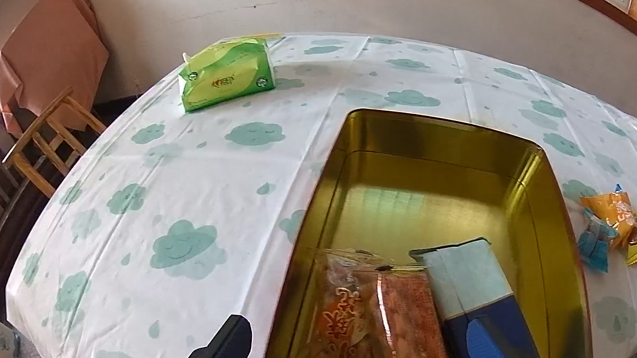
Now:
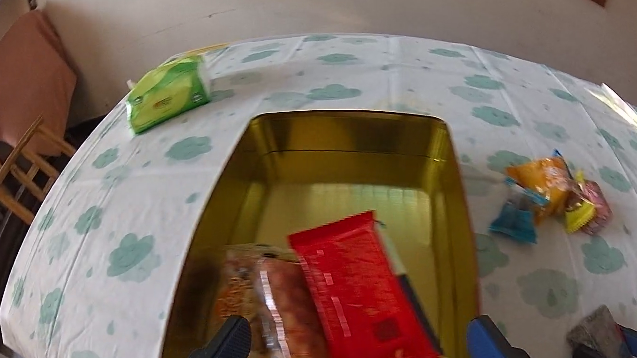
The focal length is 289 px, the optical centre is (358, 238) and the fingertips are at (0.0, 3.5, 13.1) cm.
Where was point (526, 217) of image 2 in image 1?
[602, 247]
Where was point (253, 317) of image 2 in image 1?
[364, 336]
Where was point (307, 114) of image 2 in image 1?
[405, 117]
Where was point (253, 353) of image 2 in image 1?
out of view
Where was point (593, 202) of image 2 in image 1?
out of view
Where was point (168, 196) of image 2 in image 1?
[233, 183]
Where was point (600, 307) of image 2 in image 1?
out of view
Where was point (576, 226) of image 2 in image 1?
[635, 259]
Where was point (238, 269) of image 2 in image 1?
[343, 278]
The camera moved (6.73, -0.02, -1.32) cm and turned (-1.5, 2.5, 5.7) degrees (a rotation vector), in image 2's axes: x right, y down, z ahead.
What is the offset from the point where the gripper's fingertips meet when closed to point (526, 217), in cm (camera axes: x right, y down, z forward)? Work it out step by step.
Match in image 1: (602, 247)
Lens distortion: too large to triangulate
Depth by eye ≈ 21.0 cm
Right of the camera ≈ 13.9 cm
Down from the camera ≈ -1.7 cm
From the fingertips = (right, down, depth) − fingertips = (13.9, -1.7, 21.0) − (0.0, 3.5, 13.1) = (13.9, -5.2, 7.9) cm
Between the fingers? no
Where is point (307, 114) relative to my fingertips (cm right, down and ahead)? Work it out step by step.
Match in image 1: (405, 117)
Lens distortion: too large to triangulate
Depth by eye ≈ 23.5 cm
Right of the camera ≈ -4.6 cm
Down from the camera ≈ -10.9 cm
From the fingertips = (right, down, depth) − fingertips = (-4.6, -10.9, 23.5) − (0.0, 3.5, 13.1) = (-4.6, -14.4, 10.4) cm
Between the fingers? no
